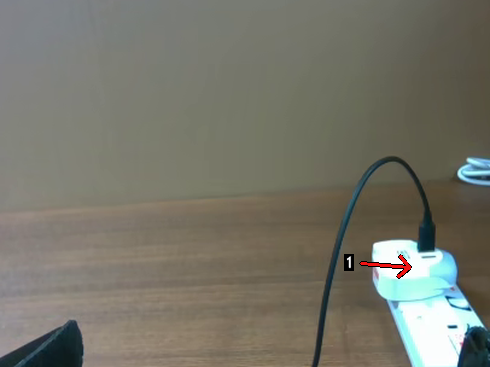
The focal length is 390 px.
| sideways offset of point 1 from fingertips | 5 inches right. |
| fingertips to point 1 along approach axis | 8 inches. |
